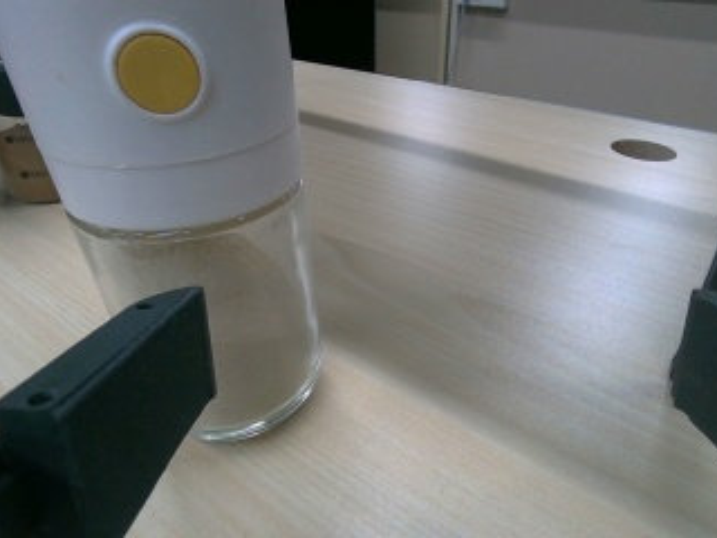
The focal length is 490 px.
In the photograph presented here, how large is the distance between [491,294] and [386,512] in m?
0.134

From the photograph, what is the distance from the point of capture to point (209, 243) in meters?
0.146

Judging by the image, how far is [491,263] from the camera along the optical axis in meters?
0.287

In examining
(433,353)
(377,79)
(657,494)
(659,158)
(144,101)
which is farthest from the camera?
(377,79)

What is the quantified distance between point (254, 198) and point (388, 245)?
0.555 feet

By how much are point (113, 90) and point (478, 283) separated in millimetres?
204

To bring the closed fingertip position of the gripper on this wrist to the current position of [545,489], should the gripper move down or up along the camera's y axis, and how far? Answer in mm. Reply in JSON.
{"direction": "down", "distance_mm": 72}

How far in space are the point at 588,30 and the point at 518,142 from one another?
1.211 m

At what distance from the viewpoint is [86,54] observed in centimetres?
11.3

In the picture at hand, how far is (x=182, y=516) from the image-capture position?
0.550 ft

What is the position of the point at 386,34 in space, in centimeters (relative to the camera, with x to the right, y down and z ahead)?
(10.7, -87.2, 180.5)

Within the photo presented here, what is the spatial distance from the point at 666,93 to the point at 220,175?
1576 mm

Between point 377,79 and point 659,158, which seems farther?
point 377,79

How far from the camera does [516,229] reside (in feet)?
1.043

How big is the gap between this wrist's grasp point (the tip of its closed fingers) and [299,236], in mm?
71

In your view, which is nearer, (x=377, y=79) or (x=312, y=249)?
(x=312, y=249)

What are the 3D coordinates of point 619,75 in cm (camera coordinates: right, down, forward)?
(77.3, -57.5, 137.7)

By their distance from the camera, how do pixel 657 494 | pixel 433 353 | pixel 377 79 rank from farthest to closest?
pixel 377 79 → pixel 433 353 → pixel 657 494

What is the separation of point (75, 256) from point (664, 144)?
496 millimetres

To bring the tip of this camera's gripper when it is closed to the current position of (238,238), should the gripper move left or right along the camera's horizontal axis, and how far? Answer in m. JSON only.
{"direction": "left", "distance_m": 0.054}

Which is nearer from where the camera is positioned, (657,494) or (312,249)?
(657,494)

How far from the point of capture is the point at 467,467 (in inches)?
6.96

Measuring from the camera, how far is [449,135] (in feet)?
1.547

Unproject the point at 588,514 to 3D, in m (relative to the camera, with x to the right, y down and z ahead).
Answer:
(0.078, 0.084, 0.159)

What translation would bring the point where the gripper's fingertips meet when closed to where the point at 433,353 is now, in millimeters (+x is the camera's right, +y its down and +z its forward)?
(17, 33, 115)

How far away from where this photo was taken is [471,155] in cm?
42.8

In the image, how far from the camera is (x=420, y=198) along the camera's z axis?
1.185ft
